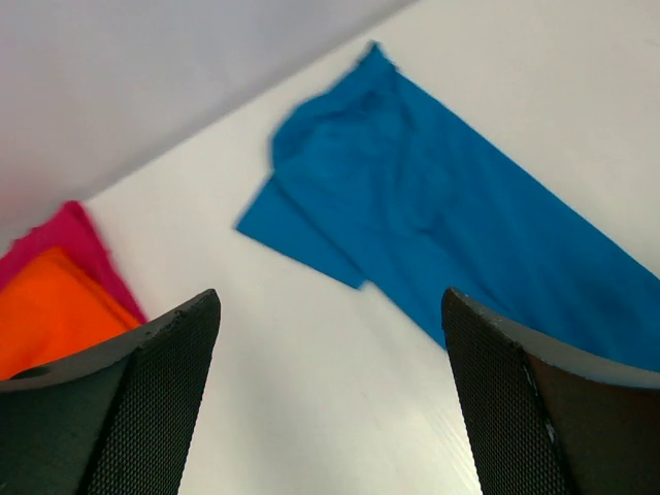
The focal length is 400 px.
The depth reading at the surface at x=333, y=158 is 456 millimeters.
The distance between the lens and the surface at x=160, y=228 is 477 millimeters.
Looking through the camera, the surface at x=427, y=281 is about 413 millimeters away.
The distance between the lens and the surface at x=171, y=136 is 501 millimeters.
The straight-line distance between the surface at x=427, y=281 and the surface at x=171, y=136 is 356 millimeters.
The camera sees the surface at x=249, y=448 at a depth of 390 millimeters.
